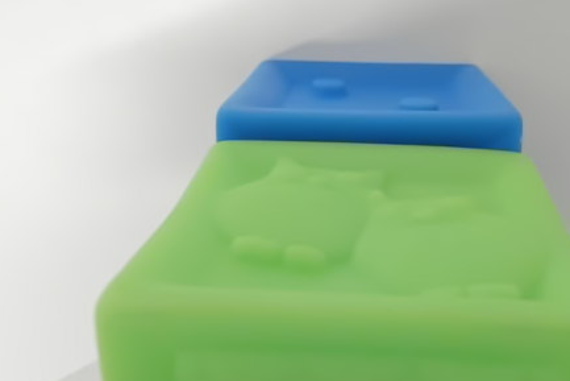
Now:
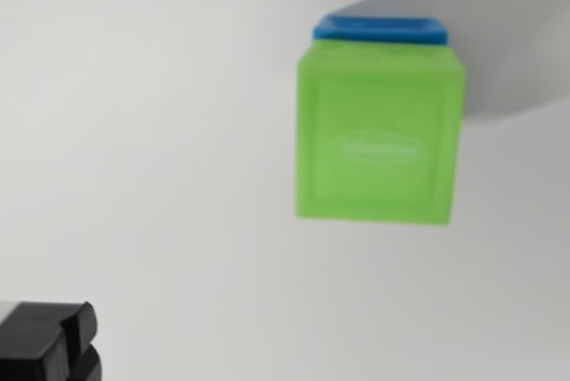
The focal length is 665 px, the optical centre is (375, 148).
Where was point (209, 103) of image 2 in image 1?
[50, 224]
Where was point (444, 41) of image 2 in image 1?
[512, 140]
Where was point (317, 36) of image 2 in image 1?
[226, 135]
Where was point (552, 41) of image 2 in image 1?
out of view
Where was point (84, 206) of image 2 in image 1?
out of view
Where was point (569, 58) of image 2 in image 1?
out of view
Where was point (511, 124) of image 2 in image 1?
out of view
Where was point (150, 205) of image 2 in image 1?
out of view
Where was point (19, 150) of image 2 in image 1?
out of view
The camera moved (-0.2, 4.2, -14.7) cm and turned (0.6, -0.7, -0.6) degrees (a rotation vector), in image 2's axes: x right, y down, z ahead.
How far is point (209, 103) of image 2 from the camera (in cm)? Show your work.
In image 1: (50, 224)
Lens distortion: small
Corrected for the turn = (50, 224) rotated by (-0.6, 0.7, 0.6) degrees = (59, 227)
Shift in x = 59 − 209 = -150 px
Pixels from centre = 59 − 375 = -316 px
Depth = (focal length × move right − pixels from centre × move ahead) ÷ shift = (665 × (-0.2) − (-316) × (-14.7)) ÷ (-150) = (-133 − 4645.2) ÷ (-150) = -4778.2 ÷ (-150) = 31.9 cm
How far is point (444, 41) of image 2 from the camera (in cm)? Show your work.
In image 1: (512, 140)
Lens distortion: small
Corrected for the turn = (512, 140) rotated by (-0.6, 0.7, 0.6) degrees = (521, 148)
Shift in y = 148 − 41 = 107 px
Pixels from centre = 148 − 148 = 0 px
Depth = (focal length × move down − pixels from centre × move ahead) ÷ shift = (665 × 4.2 − 0 × (-14.7)) ÷ 107 = (2793 − 0) ÷ 107 = 2793 ÷ 107 = 26.1 cm
